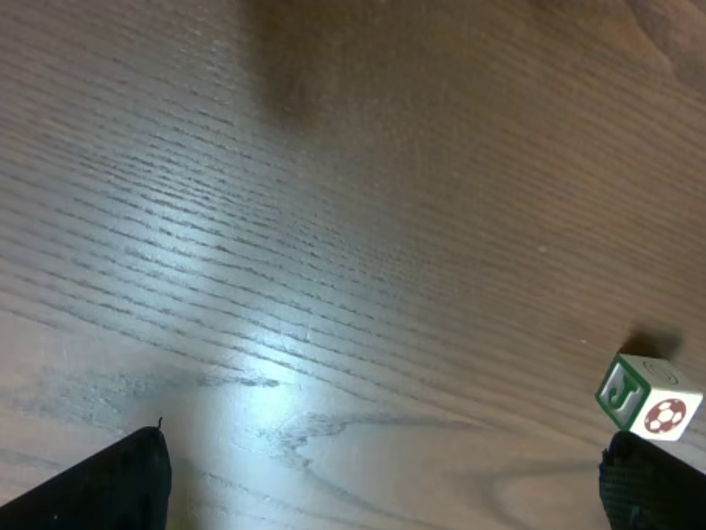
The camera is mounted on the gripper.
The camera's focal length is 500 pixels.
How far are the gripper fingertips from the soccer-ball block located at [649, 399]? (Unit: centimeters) 18.1 cm.
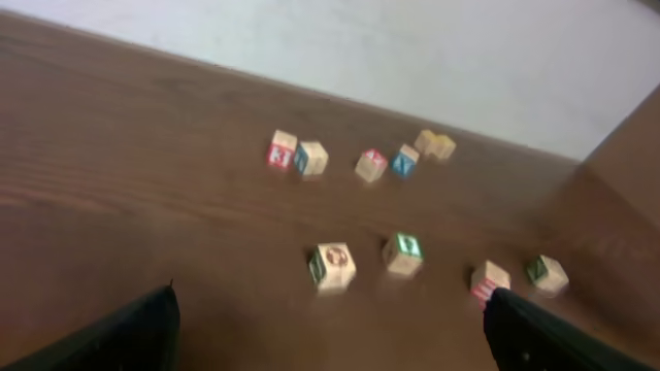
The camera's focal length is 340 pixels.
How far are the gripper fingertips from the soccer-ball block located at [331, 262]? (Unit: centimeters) 20.2 cm.
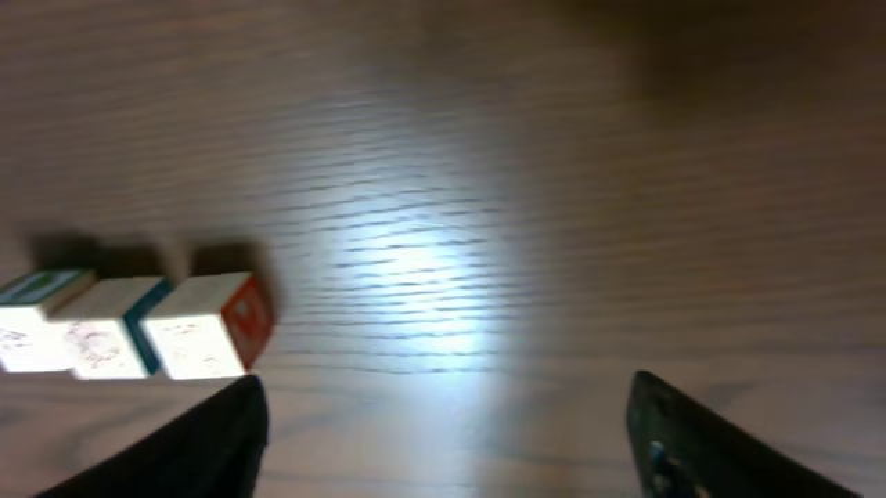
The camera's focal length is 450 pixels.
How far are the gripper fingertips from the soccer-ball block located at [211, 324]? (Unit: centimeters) 10.4 cm.
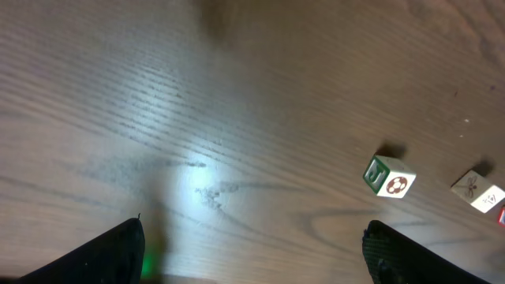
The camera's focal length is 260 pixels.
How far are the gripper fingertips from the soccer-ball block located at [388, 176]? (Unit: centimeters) 18.7 cm.
